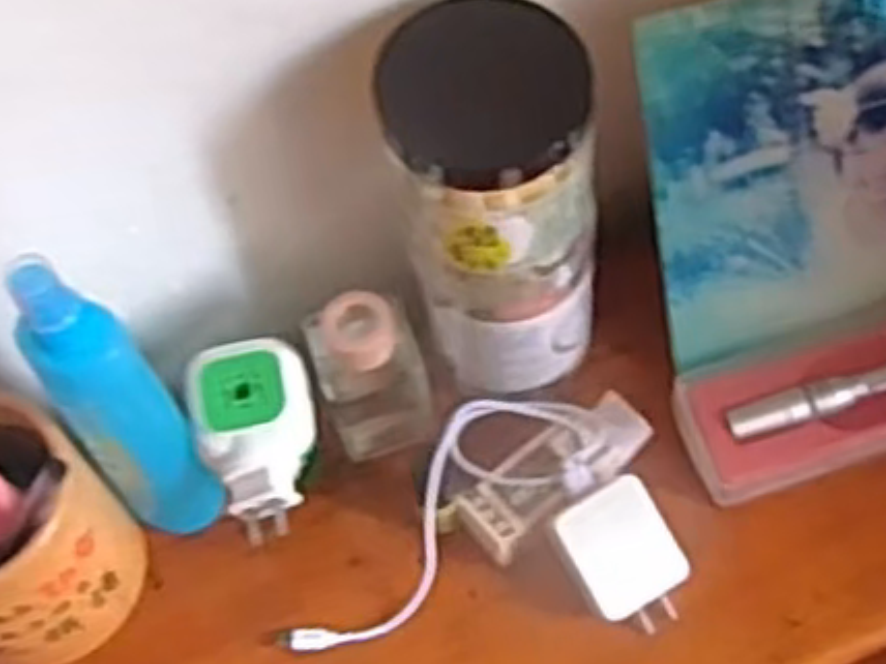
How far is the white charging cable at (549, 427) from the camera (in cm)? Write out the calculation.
Opposite edges: (279, 646), (619, 401)
Actual size ≈ 19.2 cm
Apparent size = sqrt((619 - 279)^2 + (646 - 401)^2) = 419 px
Focal length ≈ 1370 px
Depth = focal length * actual size / apparent size = 1370 * 19.2 / 419 = 62.8 cm
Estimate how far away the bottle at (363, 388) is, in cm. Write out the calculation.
Opposite edges: (348, 291), (393, 459)
Actual size ≈ 8.1 cm
Apparent size = sqrt((393 - 348)^2 + (459 - 291)^2) = 174 px
Depth = focal length * actual size / apparent size = 1370 * 8.1 / 174 = 63.8 cm
